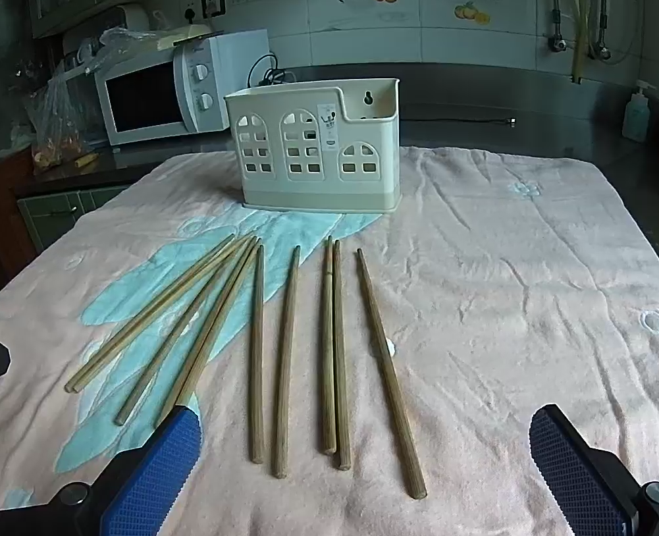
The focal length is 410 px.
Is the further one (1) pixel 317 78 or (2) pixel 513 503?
(1) pixel 317 78

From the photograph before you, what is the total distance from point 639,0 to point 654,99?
0.328 meters

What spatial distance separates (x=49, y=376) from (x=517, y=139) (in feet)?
2.800

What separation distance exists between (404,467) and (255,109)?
385 millimetres

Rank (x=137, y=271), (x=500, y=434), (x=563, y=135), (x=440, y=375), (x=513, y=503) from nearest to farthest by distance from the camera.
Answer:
(x=513, y=503)
(x=500, y=434)
(x=440, y=375)
(x=137, y=271)
(x=563, y=135)

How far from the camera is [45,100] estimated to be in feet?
3.418

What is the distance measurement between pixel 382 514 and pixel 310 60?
4.009ft

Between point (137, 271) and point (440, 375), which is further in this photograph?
point (137, 271)

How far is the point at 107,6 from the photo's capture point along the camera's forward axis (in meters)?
0.946

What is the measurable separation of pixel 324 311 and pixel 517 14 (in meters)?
1.066

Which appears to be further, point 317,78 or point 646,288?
point 317,78

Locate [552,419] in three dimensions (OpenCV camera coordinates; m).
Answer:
(0.057, 0.039, 0.088)

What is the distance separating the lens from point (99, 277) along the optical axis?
0.406 meters

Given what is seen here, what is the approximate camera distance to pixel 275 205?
1.599ft

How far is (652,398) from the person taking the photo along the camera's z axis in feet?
0.639

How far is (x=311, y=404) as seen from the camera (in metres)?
0.243

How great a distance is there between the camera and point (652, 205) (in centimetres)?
46.7

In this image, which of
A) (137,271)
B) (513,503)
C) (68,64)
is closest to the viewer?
(513,503)

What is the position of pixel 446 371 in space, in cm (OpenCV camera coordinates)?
(7.6, 6.7, 25.1)

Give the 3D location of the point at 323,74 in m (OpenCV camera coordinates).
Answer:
(-0.026, -0.587, 1.133)

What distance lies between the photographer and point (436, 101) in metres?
1.076

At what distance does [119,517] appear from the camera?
2.42 inches

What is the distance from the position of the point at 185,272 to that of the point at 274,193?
15.0 cm
